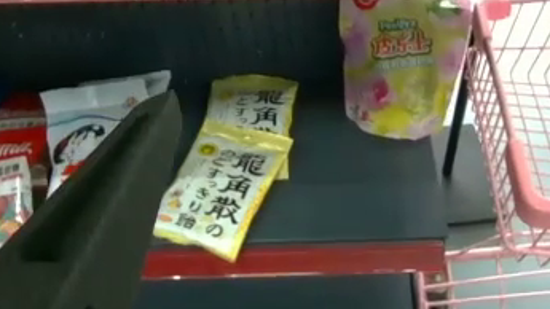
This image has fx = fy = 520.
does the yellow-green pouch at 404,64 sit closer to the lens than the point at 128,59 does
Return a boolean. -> true
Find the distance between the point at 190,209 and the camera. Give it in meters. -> 0.671
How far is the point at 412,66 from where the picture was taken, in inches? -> 26.5
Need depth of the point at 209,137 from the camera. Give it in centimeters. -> 74.6
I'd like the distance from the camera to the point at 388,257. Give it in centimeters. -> 65.2
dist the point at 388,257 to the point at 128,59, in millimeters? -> 485
